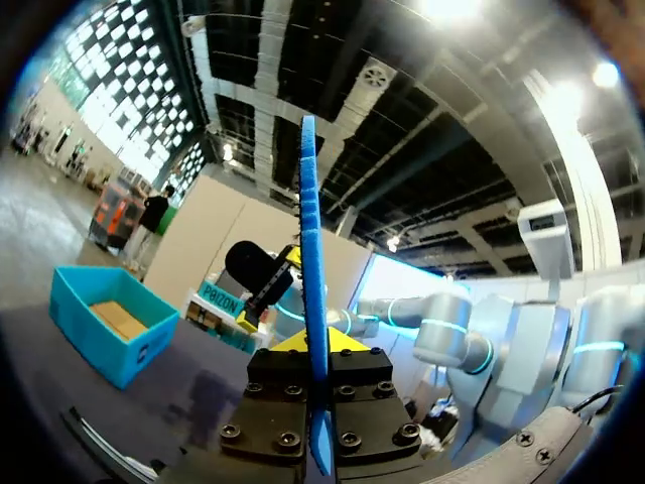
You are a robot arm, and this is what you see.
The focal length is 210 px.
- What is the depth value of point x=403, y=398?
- about 206.3cm
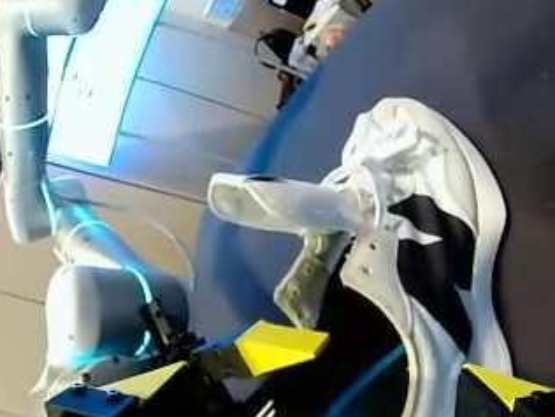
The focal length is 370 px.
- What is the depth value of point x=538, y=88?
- about 20.5cm
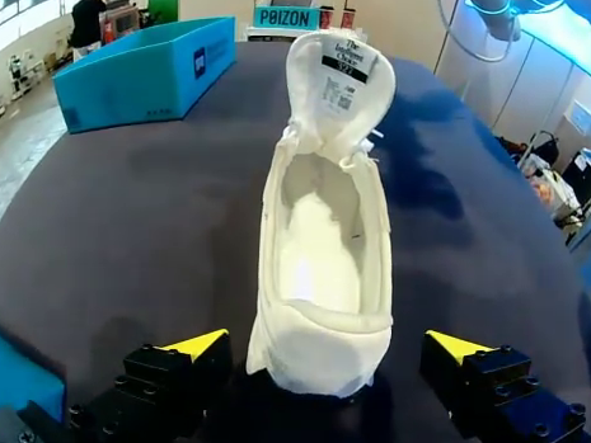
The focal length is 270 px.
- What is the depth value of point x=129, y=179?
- about 30.6cm
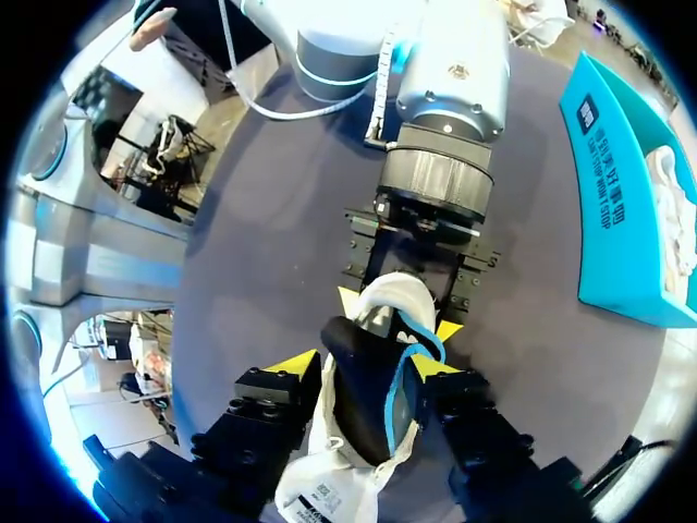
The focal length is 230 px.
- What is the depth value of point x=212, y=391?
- about 29.3cm
